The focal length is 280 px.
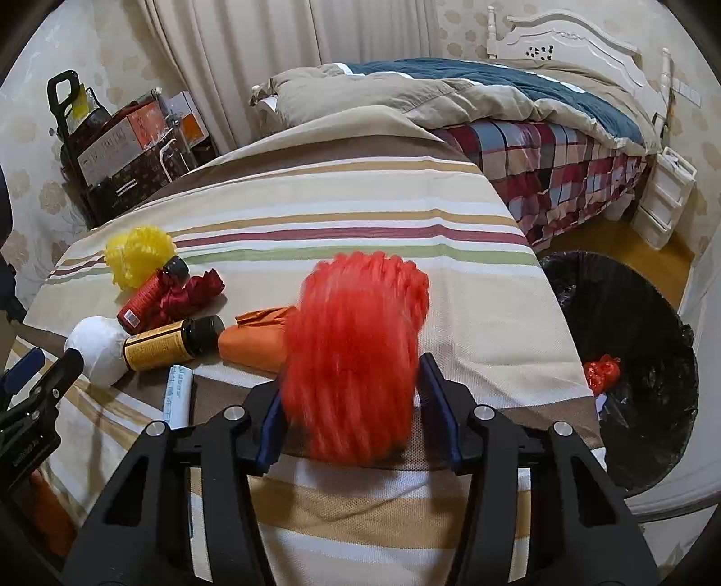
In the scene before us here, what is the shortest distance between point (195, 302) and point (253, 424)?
0.390 ft

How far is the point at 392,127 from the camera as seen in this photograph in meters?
0.269

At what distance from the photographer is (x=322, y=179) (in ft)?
0.833

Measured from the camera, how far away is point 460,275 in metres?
0.155

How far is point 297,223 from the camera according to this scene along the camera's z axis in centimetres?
21.3

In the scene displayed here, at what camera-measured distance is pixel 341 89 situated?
40.8 cm

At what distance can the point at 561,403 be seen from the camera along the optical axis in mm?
97

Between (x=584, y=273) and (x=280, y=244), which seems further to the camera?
(x=584, y=273)

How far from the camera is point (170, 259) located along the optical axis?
0.184 metres

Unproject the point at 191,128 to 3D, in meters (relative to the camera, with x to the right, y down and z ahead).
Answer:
(-1.005, -0.967, 1.212)

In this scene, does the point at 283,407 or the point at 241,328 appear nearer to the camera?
the point at 283,407

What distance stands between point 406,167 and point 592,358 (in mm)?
341

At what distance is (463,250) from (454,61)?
6.025 ft

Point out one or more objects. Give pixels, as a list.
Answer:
- black bin (640, 343)

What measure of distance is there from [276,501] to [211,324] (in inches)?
3.90

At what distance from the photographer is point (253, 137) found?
5.278 feet

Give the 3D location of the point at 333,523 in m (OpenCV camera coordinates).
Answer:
(-0.011, 0.094, 0.083)

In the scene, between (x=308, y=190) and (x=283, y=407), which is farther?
(x=308, y=190)
